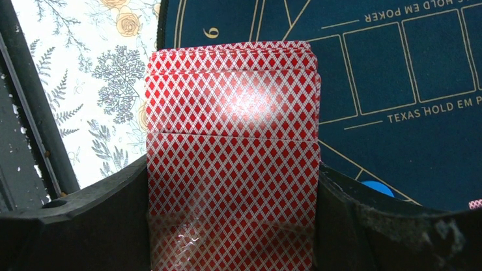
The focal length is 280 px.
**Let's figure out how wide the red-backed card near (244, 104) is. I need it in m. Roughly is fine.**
0.02 meters

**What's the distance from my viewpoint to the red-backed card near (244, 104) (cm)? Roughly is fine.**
10 centimeters

